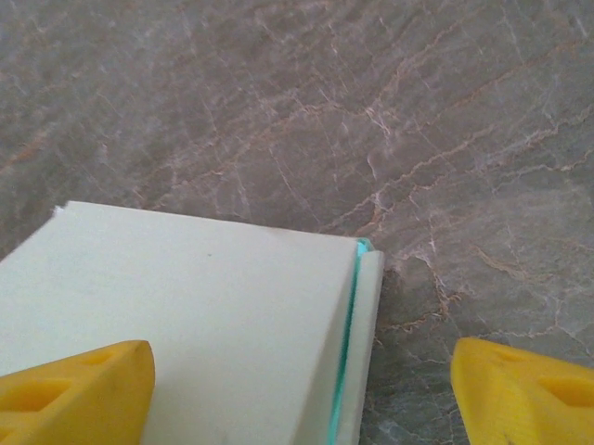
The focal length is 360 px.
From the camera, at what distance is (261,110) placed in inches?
7.83

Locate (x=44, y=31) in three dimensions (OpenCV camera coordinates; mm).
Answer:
(-201, -148, 282)

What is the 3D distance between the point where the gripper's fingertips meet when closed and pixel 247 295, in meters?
0.029

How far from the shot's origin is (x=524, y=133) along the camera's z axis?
0.153 metres

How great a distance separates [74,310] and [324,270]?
0.088m

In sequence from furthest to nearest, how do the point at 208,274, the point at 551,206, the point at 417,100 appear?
the point at 417,100 > the point at 551,206 > the point at 208,274

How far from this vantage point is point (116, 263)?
135mm

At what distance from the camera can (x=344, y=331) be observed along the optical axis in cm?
11.0

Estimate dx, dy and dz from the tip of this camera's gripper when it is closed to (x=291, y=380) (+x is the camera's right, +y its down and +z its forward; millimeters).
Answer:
(-3, 7, 1)

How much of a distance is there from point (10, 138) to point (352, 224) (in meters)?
0.265

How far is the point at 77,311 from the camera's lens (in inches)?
4.88

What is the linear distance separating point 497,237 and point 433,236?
0.080 ft

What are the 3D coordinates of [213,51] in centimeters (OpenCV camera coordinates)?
(-5.3, -10.3, 22.0)

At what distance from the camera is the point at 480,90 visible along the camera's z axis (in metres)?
0.163

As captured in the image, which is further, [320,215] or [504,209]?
[320,215]

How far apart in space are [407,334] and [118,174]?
0.189m

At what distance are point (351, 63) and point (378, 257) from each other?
0.372ft

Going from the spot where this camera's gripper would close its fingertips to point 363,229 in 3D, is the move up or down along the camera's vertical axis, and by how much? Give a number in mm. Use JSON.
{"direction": "up", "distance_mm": 31}

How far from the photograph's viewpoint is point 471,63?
16.7 cm

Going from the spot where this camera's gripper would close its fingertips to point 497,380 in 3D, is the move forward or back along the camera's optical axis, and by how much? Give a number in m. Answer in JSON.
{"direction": "back", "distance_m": 0.020}

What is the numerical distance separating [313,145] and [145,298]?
4.22 inches

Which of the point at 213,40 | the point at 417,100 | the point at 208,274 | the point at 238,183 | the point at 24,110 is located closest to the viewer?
the point at 208,274

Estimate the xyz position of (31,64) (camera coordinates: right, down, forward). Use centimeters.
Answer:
(-20.9, -12.0, 27.8)

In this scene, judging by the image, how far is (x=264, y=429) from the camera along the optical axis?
0.286 feet

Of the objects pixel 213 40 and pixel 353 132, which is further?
pixel 213 40

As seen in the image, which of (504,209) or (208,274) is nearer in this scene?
(208,274)

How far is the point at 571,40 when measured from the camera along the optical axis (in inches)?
6.10
